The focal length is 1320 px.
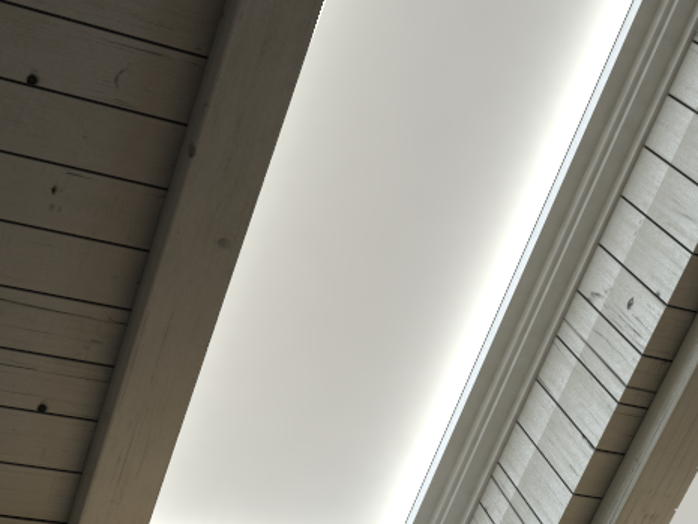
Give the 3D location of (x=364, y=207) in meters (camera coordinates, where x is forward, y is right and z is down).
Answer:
(1.56, 0.02, -0.06)

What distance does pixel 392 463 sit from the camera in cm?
172

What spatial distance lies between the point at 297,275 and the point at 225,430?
8.7 inches

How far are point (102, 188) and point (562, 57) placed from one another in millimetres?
616

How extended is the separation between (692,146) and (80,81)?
2.20ft

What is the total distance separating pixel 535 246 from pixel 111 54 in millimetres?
631

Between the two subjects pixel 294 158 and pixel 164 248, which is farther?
pixel 294 158

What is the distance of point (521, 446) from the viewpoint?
1.62 metres

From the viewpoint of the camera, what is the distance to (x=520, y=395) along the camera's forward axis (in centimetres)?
163

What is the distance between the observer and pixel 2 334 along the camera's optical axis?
1.21 meters

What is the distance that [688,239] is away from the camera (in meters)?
1.41

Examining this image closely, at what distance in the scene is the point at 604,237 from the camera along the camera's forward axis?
155cm

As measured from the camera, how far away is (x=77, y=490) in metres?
1.30

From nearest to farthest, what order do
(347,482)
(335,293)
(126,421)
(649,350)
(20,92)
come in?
(20,92), (126,421), (649,350), (335,293), (347,482)

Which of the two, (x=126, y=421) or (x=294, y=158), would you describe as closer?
(x=126, y=421)

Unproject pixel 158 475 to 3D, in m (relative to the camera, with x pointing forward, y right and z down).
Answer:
(1.27, -0.19, 0.21)

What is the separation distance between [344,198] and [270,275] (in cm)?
12

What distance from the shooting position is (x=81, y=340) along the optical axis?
4.05 feet

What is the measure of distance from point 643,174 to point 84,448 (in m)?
0.69

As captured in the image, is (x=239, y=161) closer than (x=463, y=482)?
Yes

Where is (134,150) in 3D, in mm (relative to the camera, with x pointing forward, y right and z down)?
(1173, -188, -96)

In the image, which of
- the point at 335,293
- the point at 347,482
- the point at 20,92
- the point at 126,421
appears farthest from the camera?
the point at 347,482

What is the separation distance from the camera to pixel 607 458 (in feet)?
4.89
